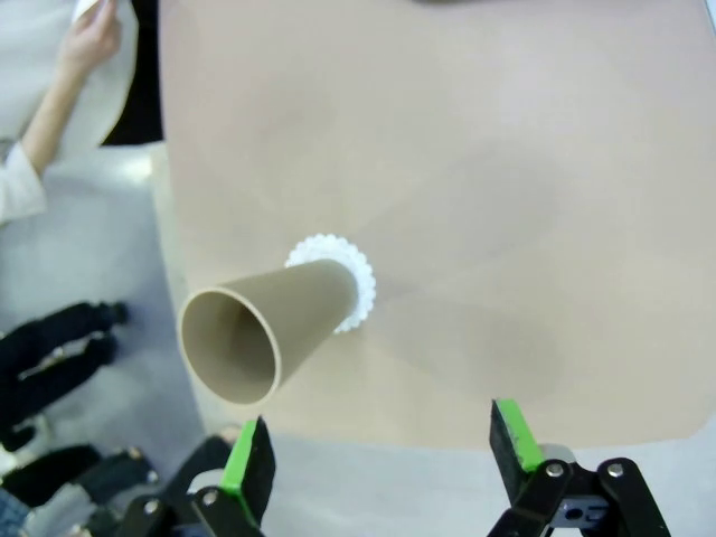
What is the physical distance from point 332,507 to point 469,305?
1.53m

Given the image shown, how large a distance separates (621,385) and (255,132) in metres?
0.43

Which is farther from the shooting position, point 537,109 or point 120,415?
point 120,415

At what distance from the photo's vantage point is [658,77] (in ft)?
0.77

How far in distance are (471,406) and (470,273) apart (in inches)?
5.08

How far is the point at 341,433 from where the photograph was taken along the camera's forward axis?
42.9 cm

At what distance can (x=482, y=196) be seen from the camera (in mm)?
319

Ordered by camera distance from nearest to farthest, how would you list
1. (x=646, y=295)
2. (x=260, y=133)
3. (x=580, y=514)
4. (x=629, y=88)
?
(x=580, y=514) < (x=629, y=88) < (x=646, y=295) < (x=260, y=133)

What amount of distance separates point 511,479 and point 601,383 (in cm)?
27.7

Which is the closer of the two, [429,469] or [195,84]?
[195,84]

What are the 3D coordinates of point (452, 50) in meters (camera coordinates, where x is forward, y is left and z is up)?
(0.298, -0.079, 0.187)

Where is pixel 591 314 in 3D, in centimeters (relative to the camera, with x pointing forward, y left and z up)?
(30.3, -19.7, -3.3)

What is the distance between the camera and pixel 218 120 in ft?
1.31

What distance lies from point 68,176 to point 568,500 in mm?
2279

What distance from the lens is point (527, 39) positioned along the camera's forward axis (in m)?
0.27

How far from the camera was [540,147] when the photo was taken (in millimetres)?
291

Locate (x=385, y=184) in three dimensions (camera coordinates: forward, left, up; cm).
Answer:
(34.8, -2.4, 7.9)

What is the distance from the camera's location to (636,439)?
1.001ft

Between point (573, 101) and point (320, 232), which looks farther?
point (320, 232)

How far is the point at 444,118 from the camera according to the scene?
0.32m

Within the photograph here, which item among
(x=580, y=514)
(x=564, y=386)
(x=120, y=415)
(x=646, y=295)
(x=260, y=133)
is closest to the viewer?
(x=580, y=514)

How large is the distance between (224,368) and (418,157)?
0.758 feet

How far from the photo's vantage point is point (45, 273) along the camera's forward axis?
1949mm
